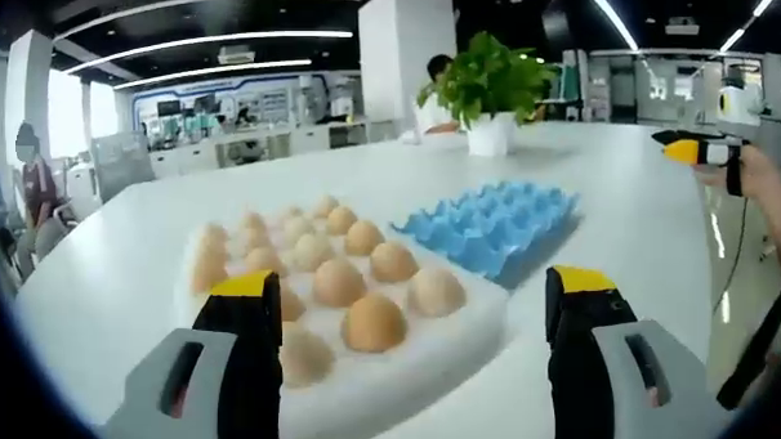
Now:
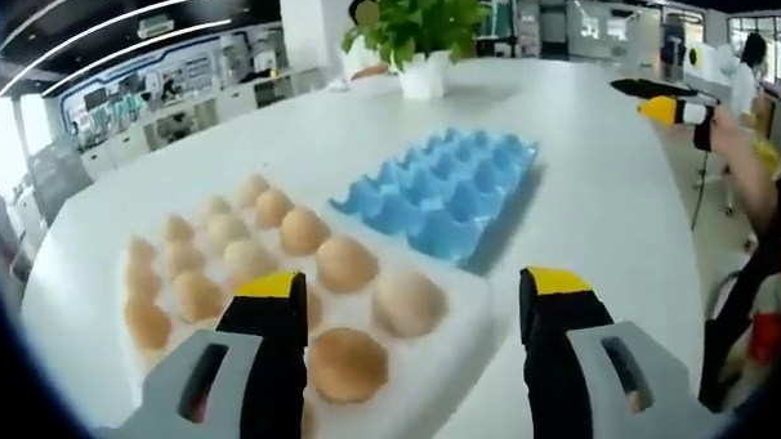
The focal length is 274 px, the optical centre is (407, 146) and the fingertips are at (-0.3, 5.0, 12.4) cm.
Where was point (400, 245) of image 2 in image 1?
[440, 257]
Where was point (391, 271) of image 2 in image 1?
[428, 273]
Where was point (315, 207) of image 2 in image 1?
[376, 223]
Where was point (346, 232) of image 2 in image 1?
[398, 244]
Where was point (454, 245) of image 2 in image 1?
[485, 266]
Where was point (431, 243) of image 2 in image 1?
[466, 262]
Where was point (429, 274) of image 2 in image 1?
[458, 279]
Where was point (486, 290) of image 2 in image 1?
[503, 295]
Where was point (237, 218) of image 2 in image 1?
[310, 224]
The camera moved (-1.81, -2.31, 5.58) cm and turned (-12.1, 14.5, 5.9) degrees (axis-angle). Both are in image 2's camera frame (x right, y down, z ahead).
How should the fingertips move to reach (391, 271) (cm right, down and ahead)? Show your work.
Match in image 1: (428, 273)
Lens distortion: small
Corrected for the turn = (428, 273) rotated by (12.1, -14.5, -5.9) degrees = (368, 209)
Disparity in y = 209 - 271 = -62 px
Pixels from centre = 209 - 146 = 63 px
Depth = (focal length × move down - pixels from centre × move ahead) / disparity = (274 × (-2.31) - 63 × 5.58) / (-62) = (-632.94 - 351.54) / (-62) = -984.48 / (-62) = 15.9 cm
Right of the camera ≈ -1.0 cm
Down from the camera ≈ 7.8 cm
Offset = (right, down, depth) - fingertips = (-1.0, 7.8, 15.9) - (-0.3, 5.0, 12.4) = (-0.7, 2.8, 3.5) cm
Between the fingers? no
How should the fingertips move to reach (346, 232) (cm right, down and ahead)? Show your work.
Match in image 1: (398, 244)
Lens distortion: small
Corrected for the turn = (398, 244) rotated by (12.1, -14.5, -5.9) degrees = (336, 189)
Disparity in y = 189 - 232 = -43 px
Pixels from centre = 189 - 146 = 43 px
Depth = (focal length × move down - pixels from centre × move ahead) / disparity = (274 × (-2.31) - 43 × 5.58) / (-43) = (-632.94 - 239.94) / (-43) = -872.88 / (-43) = 20.3 cm
Right of the camera ≈ -4.8 cm
Down from the camera ≈ 6.7 cm
Offset = (right, down, depth) - fingertips = (-4.8, 6.7, 20.3) - (-0.3, 5.0, 12.4) = (-4.5, 1.7, 7.9) cm
Between the fingers? no
